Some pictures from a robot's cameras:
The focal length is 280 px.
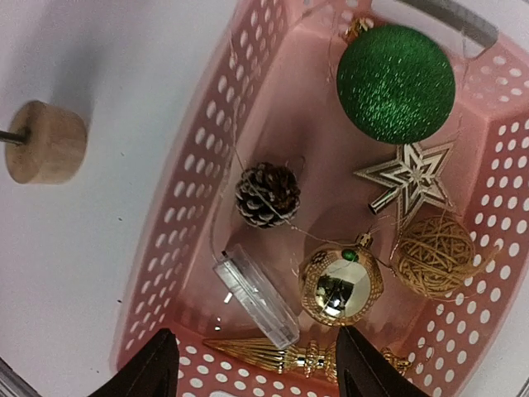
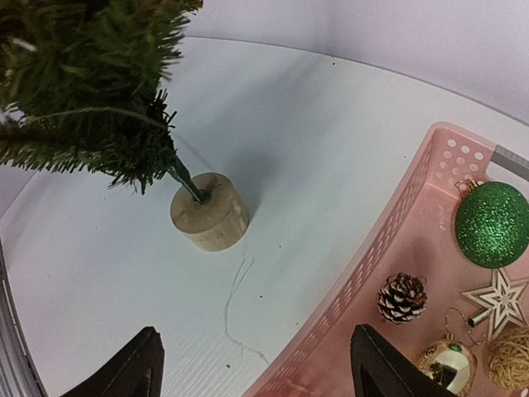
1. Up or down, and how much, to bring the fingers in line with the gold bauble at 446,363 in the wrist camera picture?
A correction of 86 millimetres down.
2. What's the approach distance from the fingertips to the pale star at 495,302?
Estimated 63 millimetres.
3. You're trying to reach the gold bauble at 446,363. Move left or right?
Right, as far as I can tell.
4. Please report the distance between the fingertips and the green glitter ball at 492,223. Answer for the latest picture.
I'd put it at 208 millimetres.
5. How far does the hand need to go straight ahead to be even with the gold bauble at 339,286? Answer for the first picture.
About 59 millimetres along the axis.
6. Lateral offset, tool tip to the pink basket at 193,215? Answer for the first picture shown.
Around 41 millimetres to the left.
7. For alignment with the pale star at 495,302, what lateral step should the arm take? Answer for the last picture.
It comes to 220 millimetres to the right.
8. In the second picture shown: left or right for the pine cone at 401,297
Confirmed: right.
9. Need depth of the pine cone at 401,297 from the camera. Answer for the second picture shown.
That's 193 millimetres.
